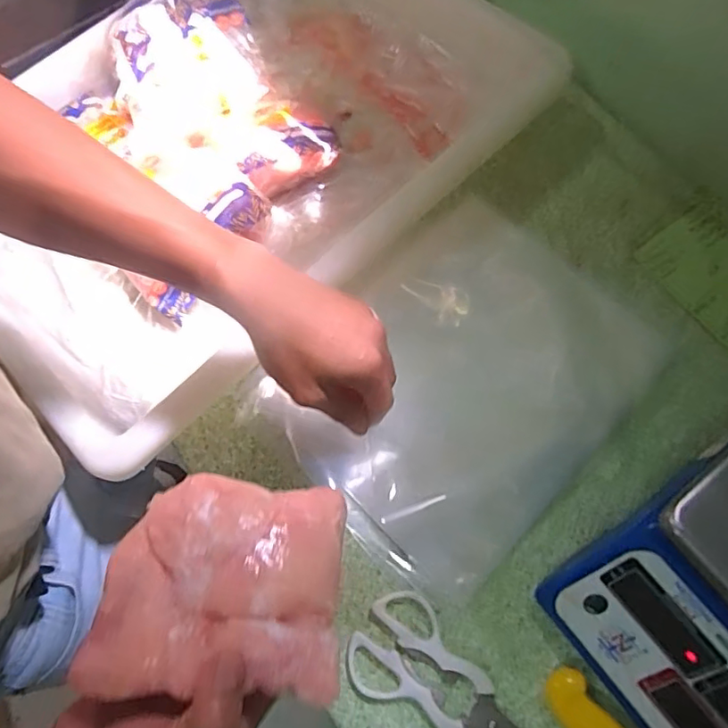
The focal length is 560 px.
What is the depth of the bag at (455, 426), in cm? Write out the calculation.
Edges: (582, 273), (354, 535)
Real span ≈ 31.8 cm
Span in the image = √((582 − 354)² + (535 − 273)²) = 347 px
Depth = focal length × real span ÷ span in the image = 560 × 31.8 ÷ 347 = 51.3 cm
